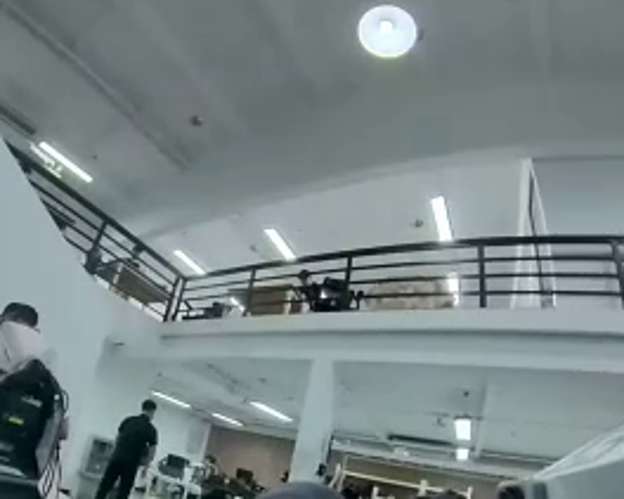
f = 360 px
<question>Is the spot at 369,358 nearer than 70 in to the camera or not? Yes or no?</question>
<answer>no</answer>
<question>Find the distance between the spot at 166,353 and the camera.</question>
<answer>around 426.7 cm</answer>
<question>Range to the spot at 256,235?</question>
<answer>around 715.3 cm</answer>
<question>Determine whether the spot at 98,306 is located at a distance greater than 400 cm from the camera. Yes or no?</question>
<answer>no</answer>
